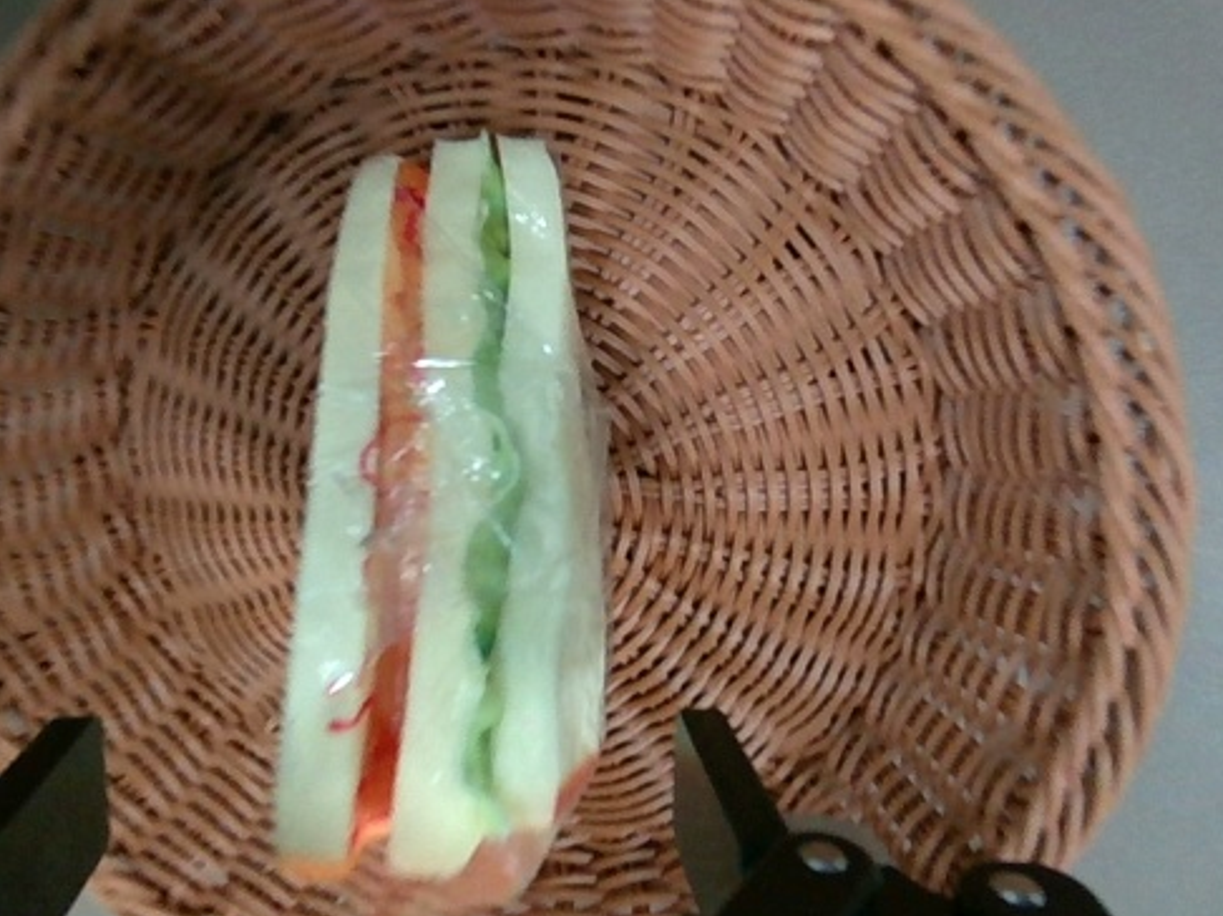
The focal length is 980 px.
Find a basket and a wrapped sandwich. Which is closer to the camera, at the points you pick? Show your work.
Basket: at (899, 431), depth ~ 23.5 cm
Wrapped sandwich: at (451, 534), depth ~ 16.8 cm
Comparison: 16.8 < 23.5
Closer to the camera: wrapped sandwich
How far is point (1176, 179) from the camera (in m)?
0.226
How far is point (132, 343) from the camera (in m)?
0.266
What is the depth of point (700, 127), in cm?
23.0
